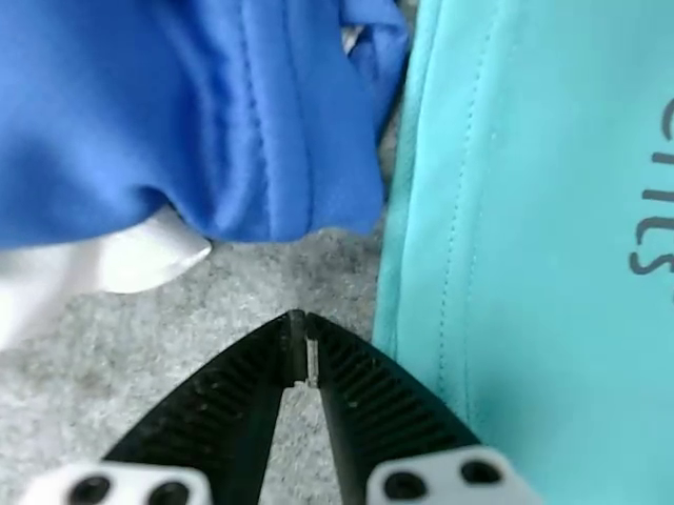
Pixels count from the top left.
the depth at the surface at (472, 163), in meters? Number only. 0.110
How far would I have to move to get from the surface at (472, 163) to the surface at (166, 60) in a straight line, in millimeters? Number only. 69
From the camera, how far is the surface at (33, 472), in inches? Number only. 5.4
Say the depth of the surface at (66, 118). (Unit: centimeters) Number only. 6.4
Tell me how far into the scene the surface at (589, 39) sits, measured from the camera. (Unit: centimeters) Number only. 10.5
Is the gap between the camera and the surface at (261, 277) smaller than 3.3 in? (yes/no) No
